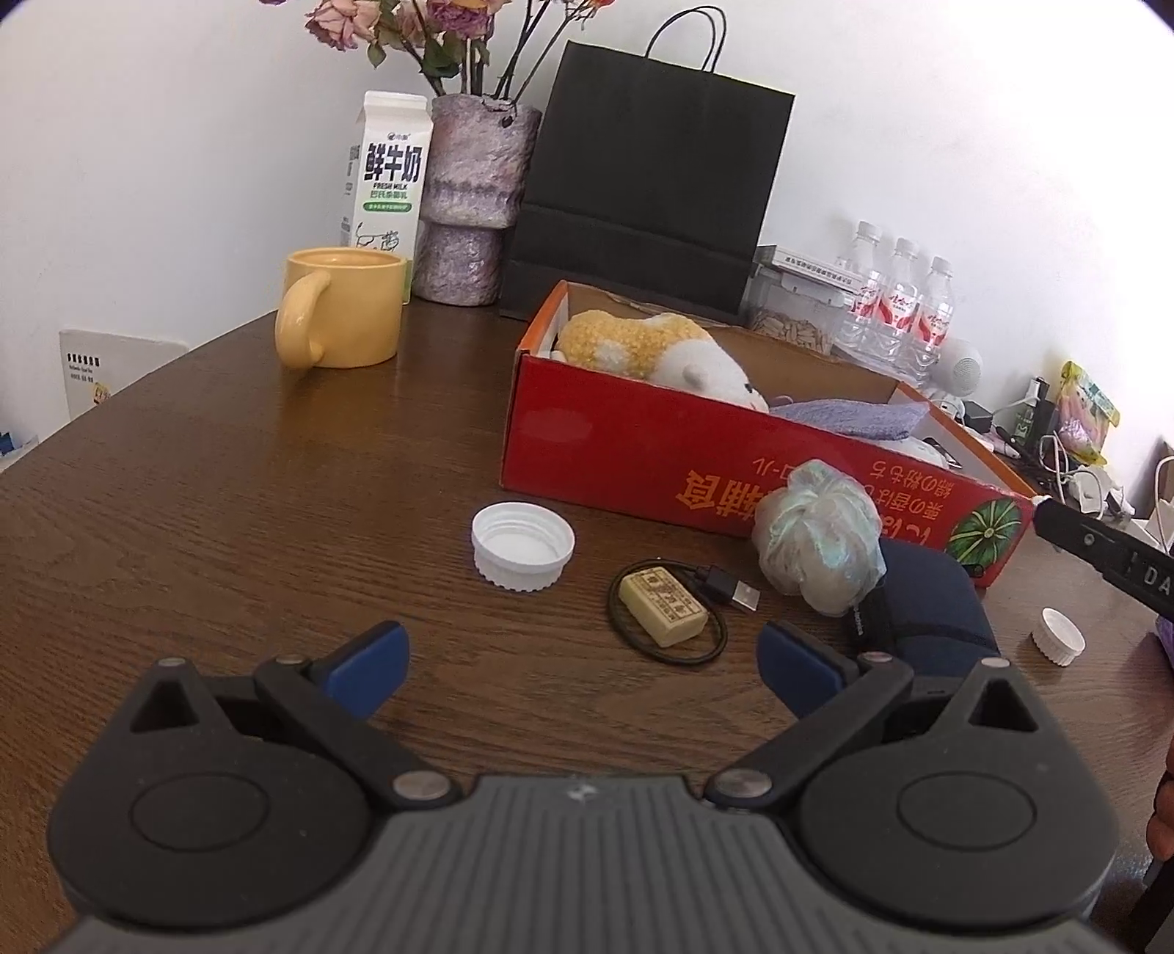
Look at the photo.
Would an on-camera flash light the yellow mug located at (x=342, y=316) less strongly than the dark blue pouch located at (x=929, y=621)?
yes

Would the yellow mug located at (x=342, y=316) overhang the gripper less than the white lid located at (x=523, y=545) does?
no

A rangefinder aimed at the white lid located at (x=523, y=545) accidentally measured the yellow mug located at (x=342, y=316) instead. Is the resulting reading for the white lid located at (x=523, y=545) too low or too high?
too high

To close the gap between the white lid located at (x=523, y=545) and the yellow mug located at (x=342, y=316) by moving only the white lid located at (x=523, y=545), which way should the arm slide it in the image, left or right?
left

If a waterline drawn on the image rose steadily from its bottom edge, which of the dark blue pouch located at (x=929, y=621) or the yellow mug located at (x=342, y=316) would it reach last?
the yellow mug

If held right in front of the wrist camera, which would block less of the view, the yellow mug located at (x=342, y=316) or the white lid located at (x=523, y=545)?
the white lid

